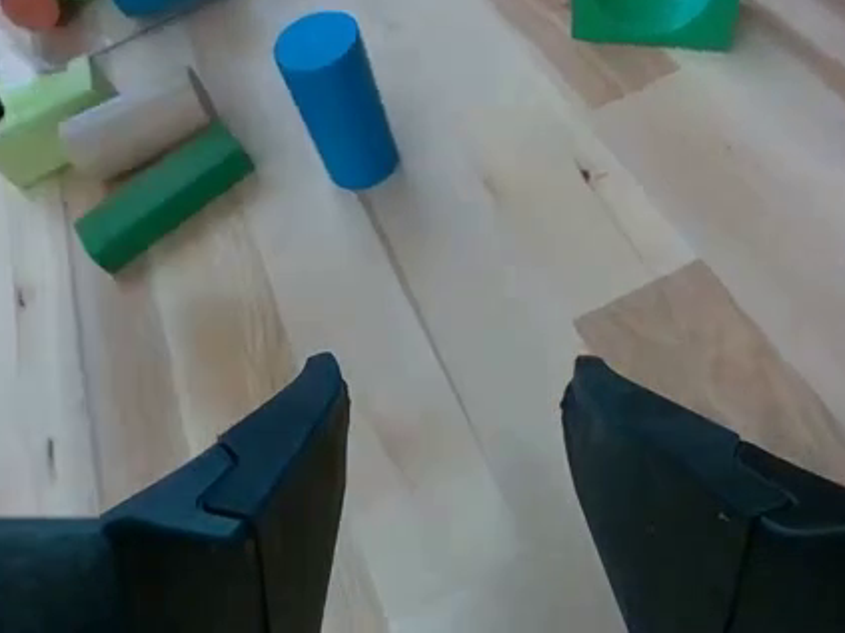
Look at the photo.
Query: How far to go forward till I'm level with the tan cylinder seen at (128, 124), in cm? Answer in JSON.
Result: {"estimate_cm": 18}
Query: Please say distance from gripper finger tip until the yellow-green block seen at (38, 104). Report lengths in cm. Answer in JSON.
Result: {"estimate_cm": 26}
Query: How far should you strafe to line up with the tan cylinder seen at (128, 124), in cm? Answer in JSON. Use signs: + is right.
Result: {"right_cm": -12}
